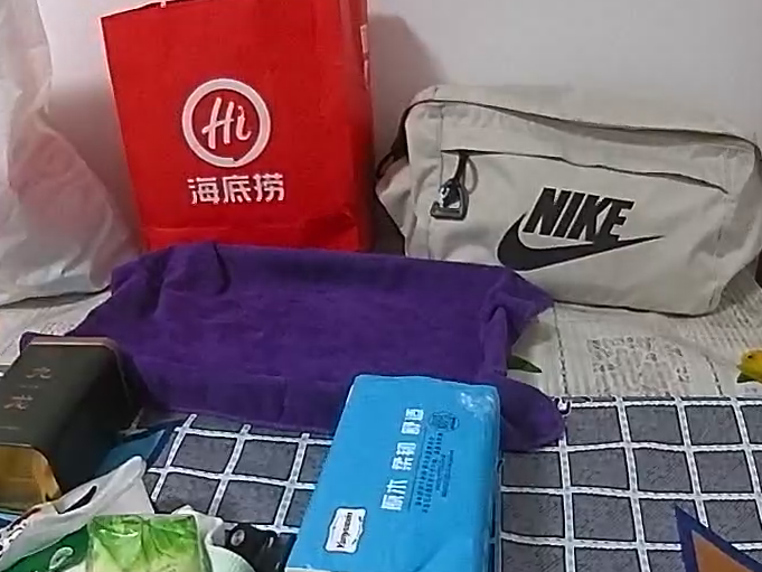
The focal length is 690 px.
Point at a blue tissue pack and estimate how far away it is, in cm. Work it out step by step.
Position in the image: (394, 545)
Edge pixels: (306, 510), (495, 519)
Apparent span = sqrt((495 - 306)^2 + (519 - 510)^2) = 189 px
Real span ≈ 9.1 cm
Depth = focal length * real span / apparent span = 690 * 9.1 / 189 = 33.2 cm
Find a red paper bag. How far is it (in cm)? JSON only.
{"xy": [245, 101], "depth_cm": 57.1}
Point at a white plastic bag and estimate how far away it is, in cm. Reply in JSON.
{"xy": [2, 217], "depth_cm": 56.4}
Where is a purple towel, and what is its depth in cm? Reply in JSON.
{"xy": [257, 334], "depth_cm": 56.9}
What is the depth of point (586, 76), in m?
0.66
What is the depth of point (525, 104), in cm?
56.9
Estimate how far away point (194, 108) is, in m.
0.58
